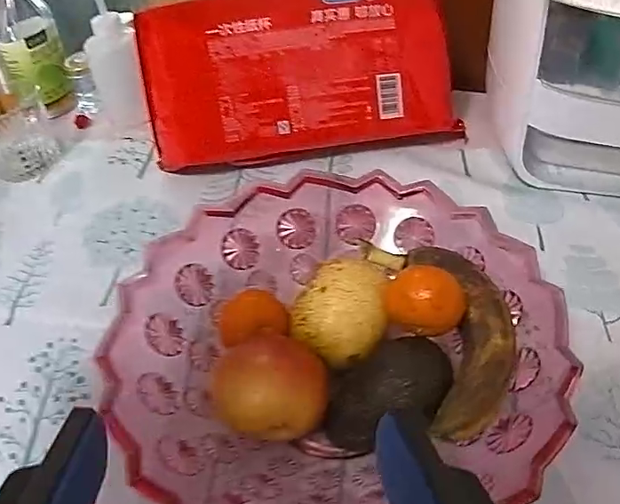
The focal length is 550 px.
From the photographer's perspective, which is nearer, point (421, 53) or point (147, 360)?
point (147, 360)

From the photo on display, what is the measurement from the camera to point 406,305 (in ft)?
0.996

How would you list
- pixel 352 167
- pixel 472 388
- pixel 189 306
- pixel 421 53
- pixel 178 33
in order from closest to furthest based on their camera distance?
1. pixel 472 388
2. pixel 189 306
3. pixel 178 33
4. pixel 421 53
5. pixel 352 167

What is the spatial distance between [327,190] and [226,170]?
156 mm

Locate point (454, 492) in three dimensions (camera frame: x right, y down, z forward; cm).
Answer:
(2.6, 4.1, 8.6)

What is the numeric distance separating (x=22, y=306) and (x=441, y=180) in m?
0.386

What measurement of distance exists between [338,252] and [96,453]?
306 millimetres

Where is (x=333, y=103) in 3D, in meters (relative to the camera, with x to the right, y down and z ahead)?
(0.023, -0.133, 0.474)

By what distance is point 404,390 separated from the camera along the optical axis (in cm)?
29.1

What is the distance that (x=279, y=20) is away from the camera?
435mm

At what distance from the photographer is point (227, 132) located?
47.1 cm

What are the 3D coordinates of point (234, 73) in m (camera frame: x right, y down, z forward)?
(-0.063, -0.155, 0.449)

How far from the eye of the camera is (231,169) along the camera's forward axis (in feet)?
1.689

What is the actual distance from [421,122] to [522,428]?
31.3cm

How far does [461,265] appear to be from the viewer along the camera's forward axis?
339 mm

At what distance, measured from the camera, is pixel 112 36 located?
50.9 cm

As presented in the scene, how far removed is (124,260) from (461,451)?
30.4 centimetres

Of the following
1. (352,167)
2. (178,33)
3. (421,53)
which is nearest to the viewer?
(178,33)

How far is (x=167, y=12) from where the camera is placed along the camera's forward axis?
1.378ft

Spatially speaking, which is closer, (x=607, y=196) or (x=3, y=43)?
(x=607, y=196)

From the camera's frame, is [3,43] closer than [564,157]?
No

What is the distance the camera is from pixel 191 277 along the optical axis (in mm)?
358

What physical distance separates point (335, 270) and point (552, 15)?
0.256 meters
